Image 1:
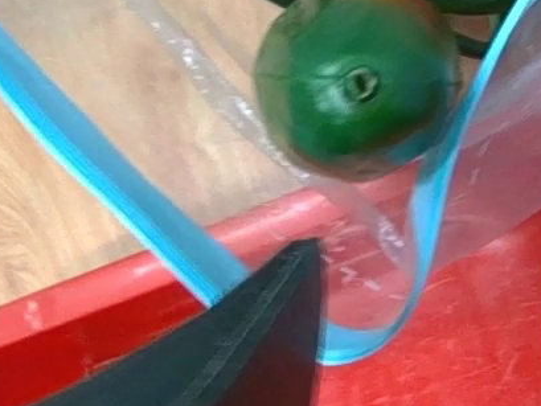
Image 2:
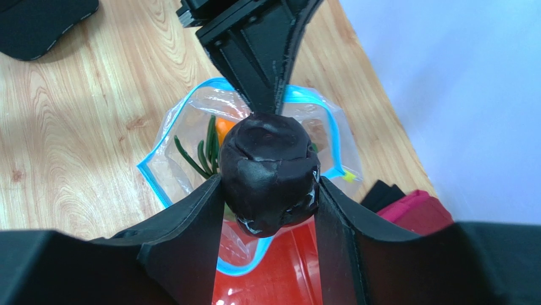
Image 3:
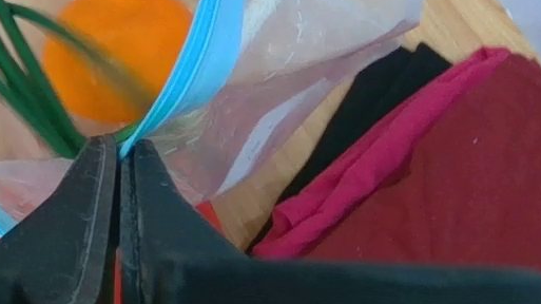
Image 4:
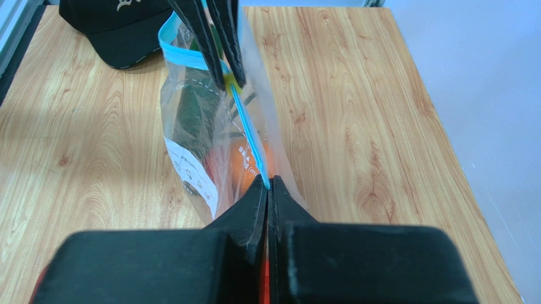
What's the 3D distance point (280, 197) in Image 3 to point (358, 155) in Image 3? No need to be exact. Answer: As the crow flies, point (280, 197) in Image 3 to point (358, 155) in Image 3 is 0.06 meters.
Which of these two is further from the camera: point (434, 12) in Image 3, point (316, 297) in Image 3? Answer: Looking at point (434, 12) in Image 3 and point (316, 297) in Image 3, the one further back is point (434, 12) in Image 3.
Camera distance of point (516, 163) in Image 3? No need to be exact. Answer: From where the picture was taken, point (516, 163) in Image 3 is about 0.43 meters away.
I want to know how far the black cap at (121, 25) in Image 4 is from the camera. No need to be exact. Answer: Seen from the camera, the black cap at (121, 25) in Image 4 lies at a depth of 0.46 meters.
